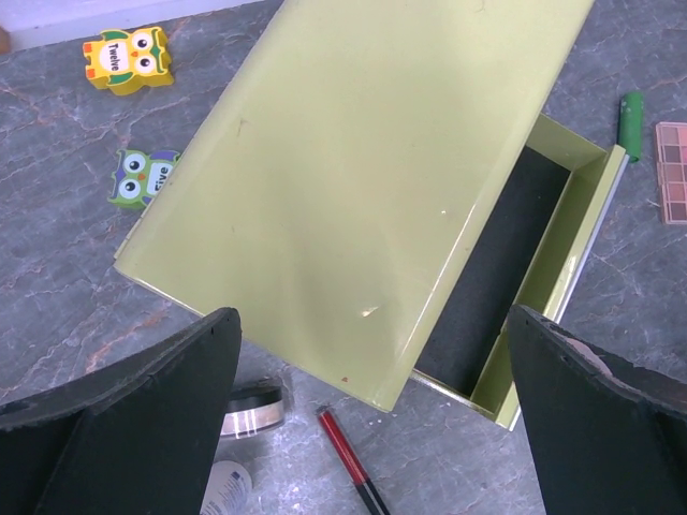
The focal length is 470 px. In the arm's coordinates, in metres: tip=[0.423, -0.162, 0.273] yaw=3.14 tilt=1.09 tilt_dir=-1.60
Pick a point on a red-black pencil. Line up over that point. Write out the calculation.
Red-black pencil: at (365, 487)
Where the gripper would land: (364, 330)
Offset right in the image ≈ 0.005 m
Offset up in the image ≈ -0.116 m
Image right, in the arm's axes = (cos(yaw), sin(yaw)) = (cos(3.14), sin(3.14)) = (-1.000, 0.002)
Image up, in the arm's axes = (-sin(yaw), cos(yaw)) = (-0.002, -1.000)
Move = offset right × image right + offset up × image up = 0.005 × (-1.000, 0.002) + (-0.116) × (-0.002, -1.000) = (-0.005, 0.116) m
Goal = tip + move = (0.423, -0.162) + (-0.005, 0.116) = (0.418, -0.046) m
Distance to move = √((-0.005)² + 0.116²) = 0.116 m
Already lined up (within 0.02 m)? 0.116 ≥ 0.02, so no
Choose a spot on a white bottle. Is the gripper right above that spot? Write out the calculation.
White bottle: at (229, 485)
Where the gripper would land: (364, 330)
Offset right in the image ≈ -0.097 m
Offset up in the image ≈ -0.106 m
Image right, in the arm's axes = (cos(yaw), sin(yaw)) = (cos(3.14), sin(3.14)) = (-1.000, 0.002)
Image up, in the arm's axes = (-sin(yaw), cos(yaw)) = (-0.002, -1.000)
Move = offset right × image right + offset up × image up = -0.097 × (-1.000, 0.002) + (-0.106) × (-0.002, -1.000) = (0.097, 0.106) m
Goal = tip + move = (0.423, -0.162) + (0.097, 0.106) = (0.520, -0.056) m
Distance to move = √(0.097² + 0.106²) = 0.144 m
Lined up (within 0.02 m)? 0.144 ≥ 0.02, so no
